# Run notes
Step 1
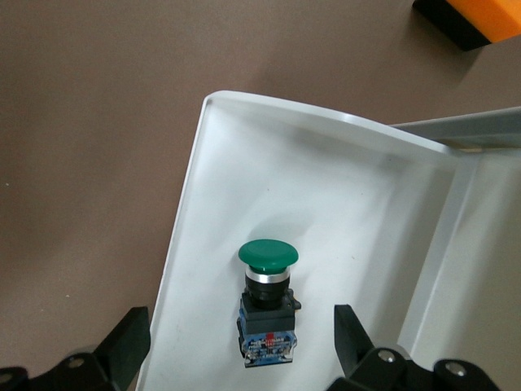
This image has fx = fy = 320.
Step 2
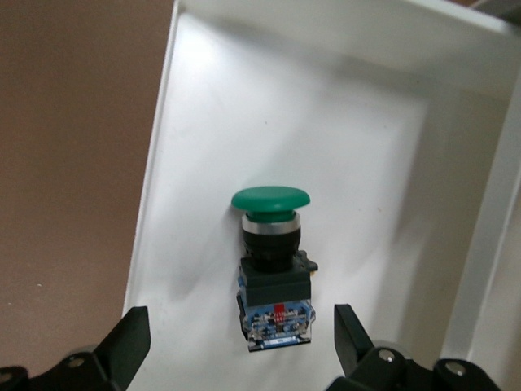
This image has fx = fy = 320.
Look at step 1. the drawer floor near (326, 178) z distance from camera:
22.1 cm
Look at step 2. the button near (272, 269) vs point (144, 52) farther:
point (144, 52)
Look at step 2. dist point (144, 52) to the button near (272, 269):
18.6 cm
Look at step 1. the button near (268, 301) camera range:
19.6 cm
